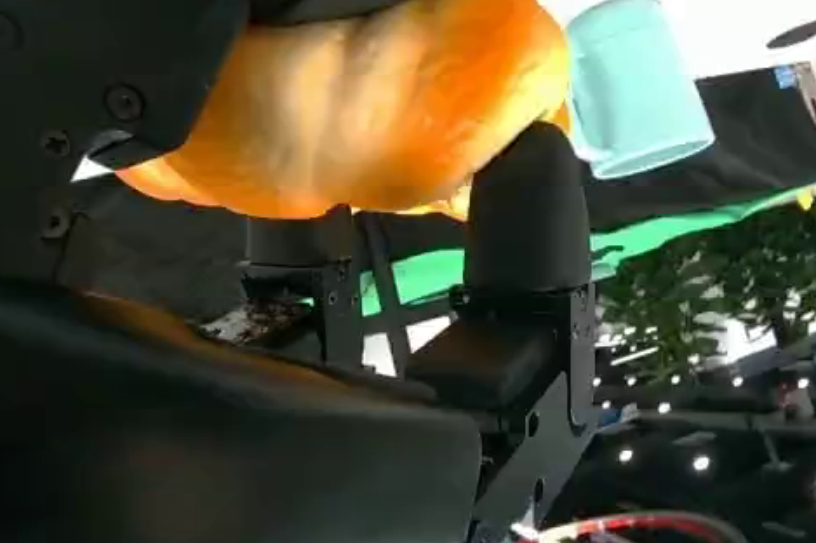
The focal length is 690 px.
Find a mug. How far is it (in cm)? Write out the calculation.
Position in the image: (635, 103)
Edge pixels: (595, 5), (653, 167)
Size in the image = √((653 − 595)² + (167 − 5)²) = 172 px
Physical size ≈ 10.7 cm
Distance = focal length × physical size ÷ size in the image = 690 × 10.7 ÷ 172 = 42.9 cm
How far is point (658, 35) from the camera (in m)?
0.41
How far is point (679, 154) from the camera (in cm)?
43.2
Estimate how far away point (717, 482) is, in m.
5.21
